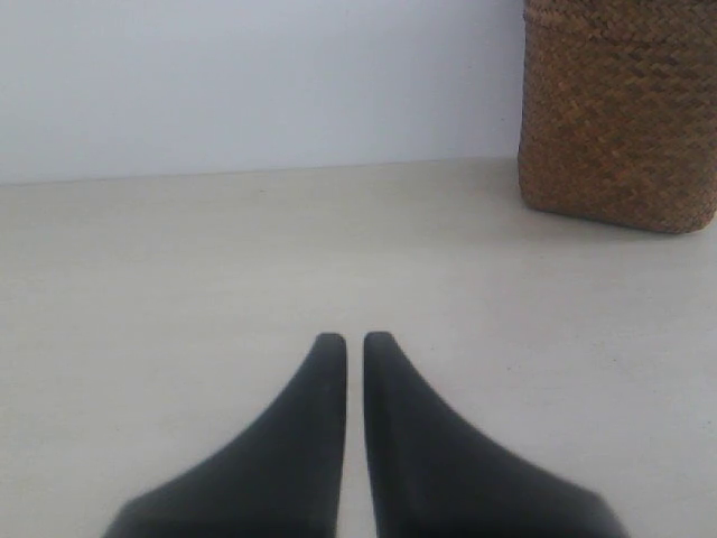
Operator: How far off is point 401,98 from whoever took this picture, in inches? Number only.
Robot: 25.3
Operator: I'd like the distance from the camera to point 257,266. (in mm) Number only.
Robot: 506
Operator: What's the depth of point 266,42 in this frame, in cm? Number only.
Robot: 60.3
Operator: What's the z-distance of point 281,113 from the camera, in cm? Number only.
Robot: 64.9
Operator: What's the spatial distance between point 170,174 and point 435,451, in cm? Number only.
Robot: 67.8
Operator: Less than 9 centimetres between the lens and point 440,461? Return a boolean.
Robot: True
